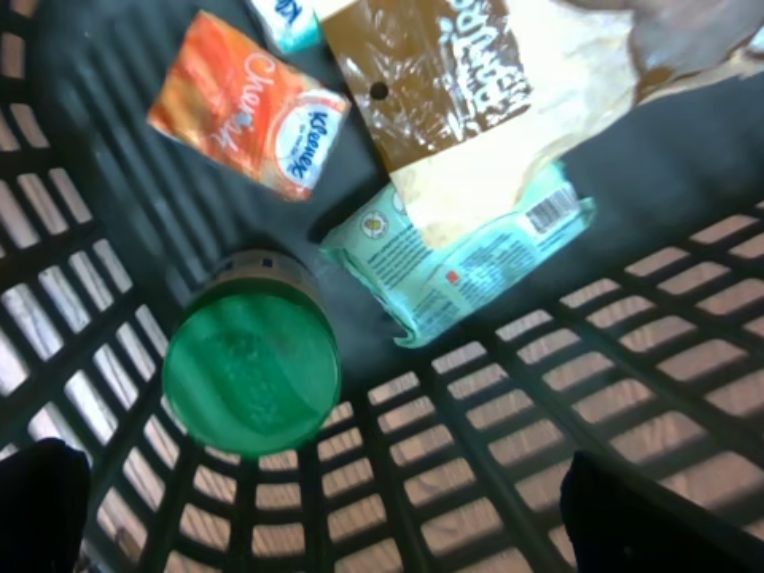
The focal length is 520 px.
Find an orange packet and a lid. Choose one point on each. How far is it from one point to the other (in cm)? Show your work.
Orange packet: pixel (242, 109), depth ≈ 20.3 cm
Lid: pixel (252, 358), depth ≈ 17.0 cm
Gap across the image ≈ 9.4 cm
Depth gap = 20.3 − 17.0 = 3.3 cm
Straight-line distance = √(gap across the image² + depth gap²) = √(9.4² + 3.3²) = 10.0 cm
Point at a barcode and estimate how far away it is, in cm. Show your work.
Position in the image: (549, 214)
Edge pixels: (533, 225), (575, 196)
Size in pixels = √((575 − 533)² + (225 − 196)²) = 51 px
Real size ≈ 2.3 cm
Distance from the camera = focal length × real size ÷ size in pixels = 520 × 2.3 ÷ 51 = 23.5 cm
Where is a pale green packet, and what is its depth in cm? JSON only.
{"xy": [433, 285], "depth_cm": 23.3}
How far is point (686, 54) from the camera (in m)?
0.207
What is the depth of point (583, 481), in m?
0.090
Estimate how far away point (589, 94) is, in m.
0.203
